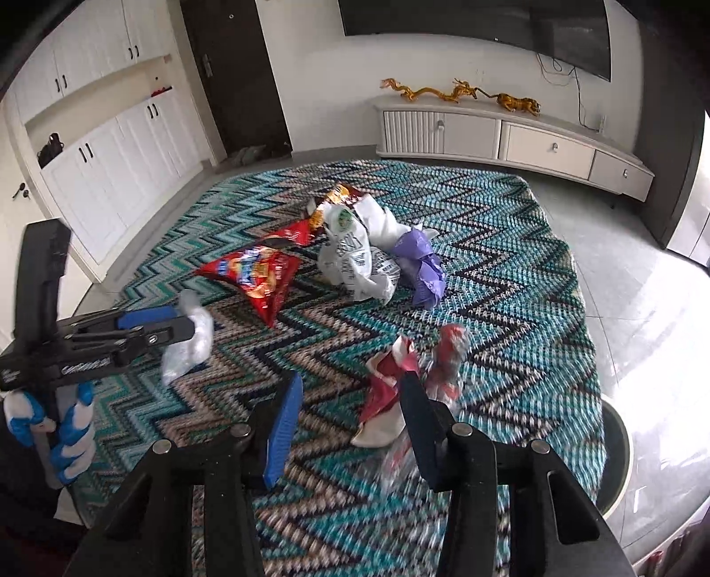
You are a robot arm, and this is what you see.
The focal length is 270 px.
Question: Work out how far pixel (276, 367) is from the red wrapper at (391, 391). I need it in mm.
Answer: 96mm

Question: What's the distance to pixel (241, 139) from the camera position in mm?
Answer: 2025mm

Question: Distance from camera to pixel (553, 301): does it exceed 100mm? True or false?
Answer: True

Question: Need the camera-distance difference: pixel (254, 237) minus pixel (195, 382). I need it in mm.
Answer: 112mm

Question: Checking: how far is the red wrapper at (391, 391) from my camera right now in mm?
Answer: 147mm

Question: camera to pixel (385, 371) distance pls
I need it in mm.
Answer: 157mm

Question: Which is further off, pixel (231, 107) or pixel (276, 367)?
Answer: Pixel (231, 107)

